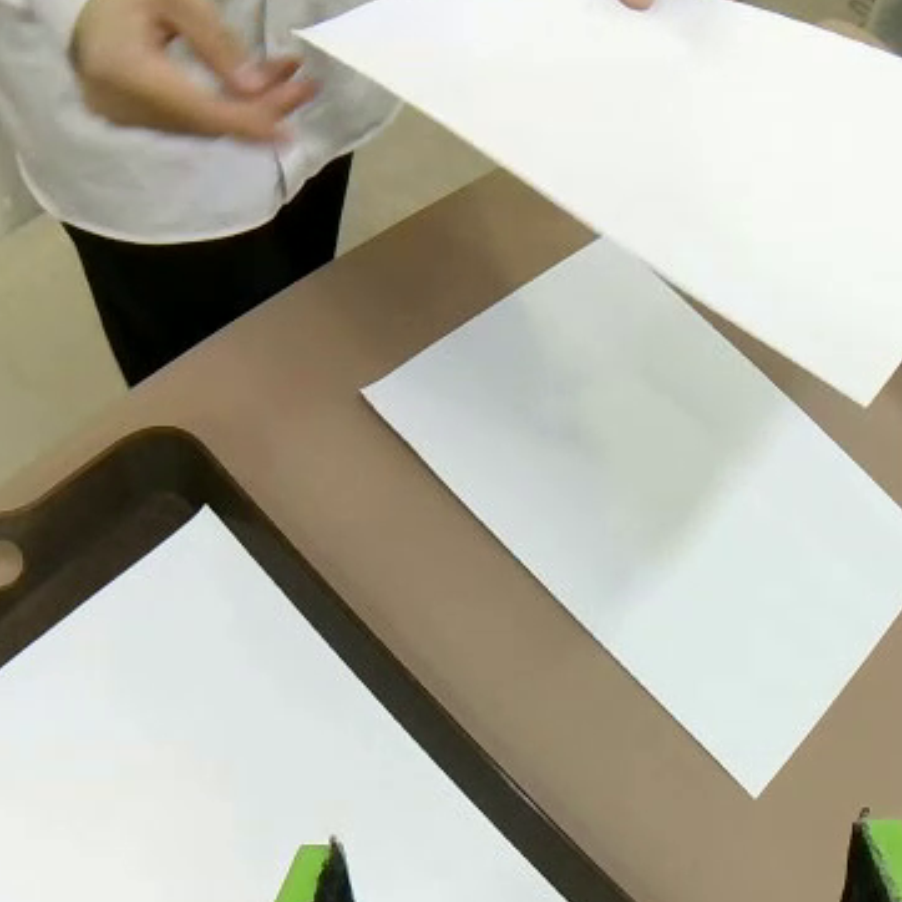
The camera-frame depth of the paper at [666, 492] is 49.3 cm.
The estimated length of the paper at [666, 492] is 29.4 cm.
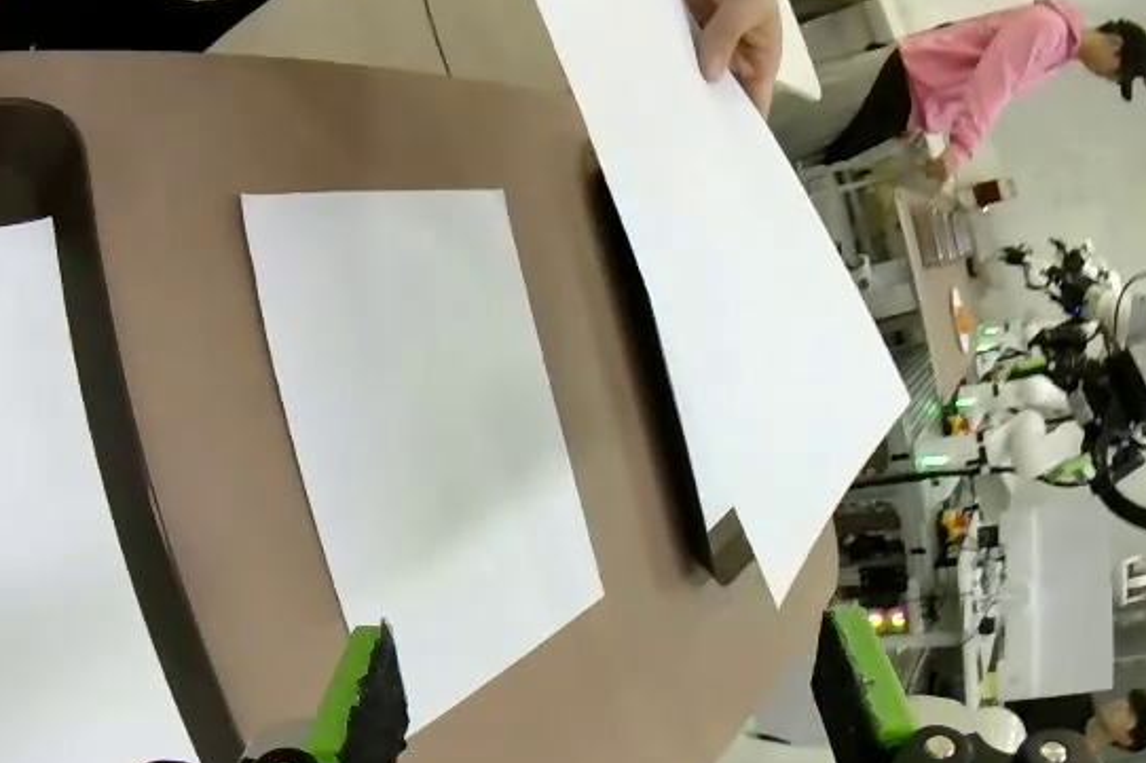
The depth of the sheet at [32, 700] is 22.9 cm.
